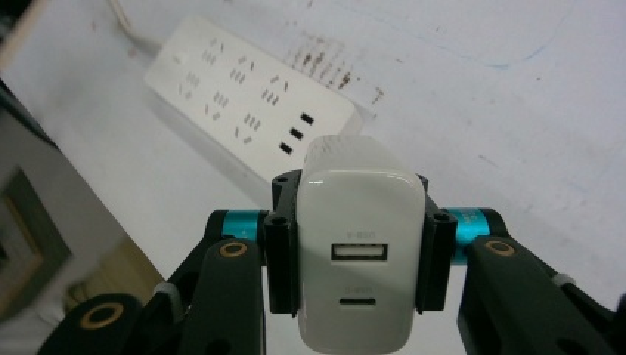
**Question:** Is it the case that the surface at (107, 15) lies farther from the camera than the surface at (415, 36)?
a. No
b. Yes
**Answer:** b

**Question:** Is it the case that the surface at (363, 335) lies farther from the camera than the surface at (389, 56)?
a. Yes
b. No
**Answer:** b

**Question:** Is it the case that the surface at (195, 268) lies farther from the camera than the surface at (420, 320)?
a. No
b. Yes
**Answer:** a

